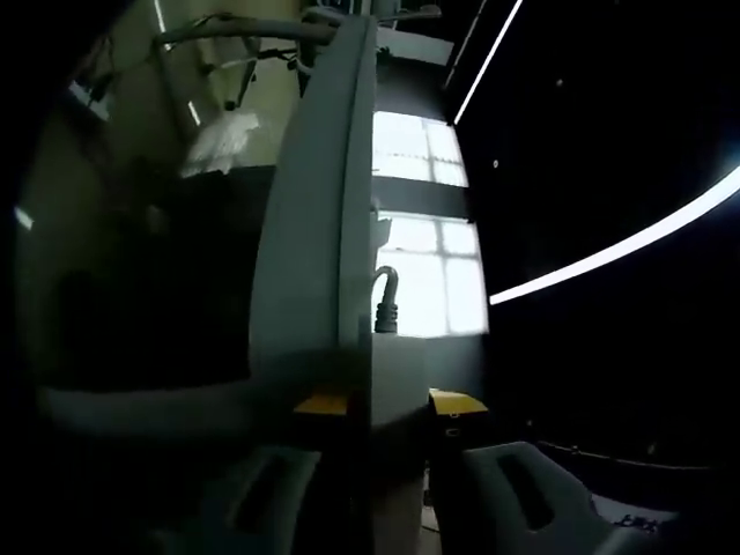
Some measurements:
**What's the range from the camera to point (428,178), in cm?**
Approximately 366.7 cm.

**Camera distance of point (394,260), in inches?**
Maybe 128.9 in.

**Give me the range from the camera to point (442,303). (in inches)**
Estimated at 127.9 in.

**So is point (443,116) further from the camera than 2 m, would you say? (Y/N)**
Y

